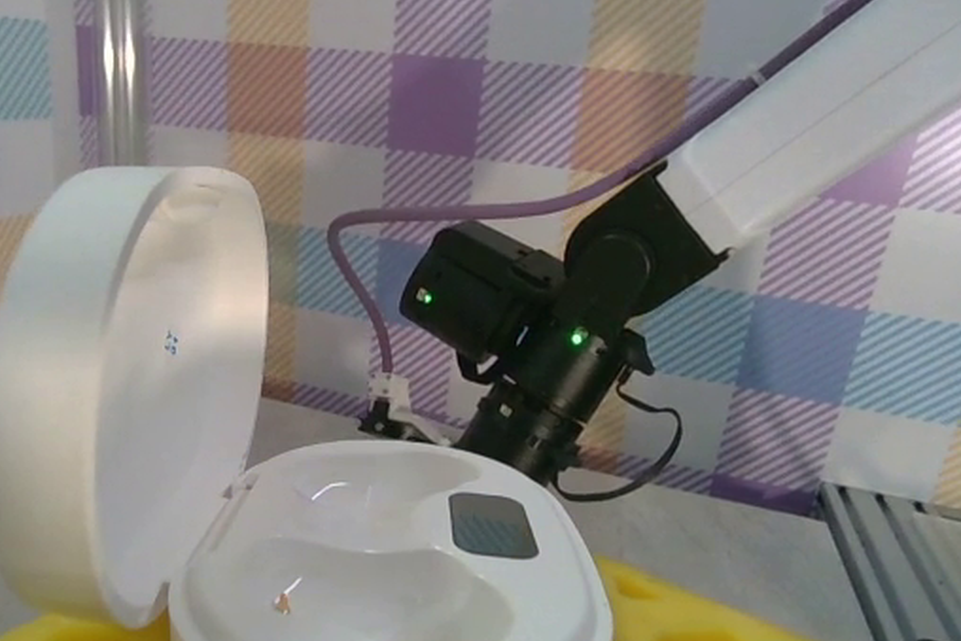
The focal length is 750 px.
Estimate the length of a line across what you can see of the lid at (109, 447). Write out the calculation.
Physical size ≈ 3.7 cm
Opposite edges: (79, 613), (160, 169)
Apparent size = sqrt((160 - 79)^2 + (613 - 169)^2) = 451 px
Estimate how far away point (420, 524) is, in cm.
7.2
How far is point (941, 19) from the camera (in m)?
0.291
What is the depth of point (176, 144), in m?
0.796
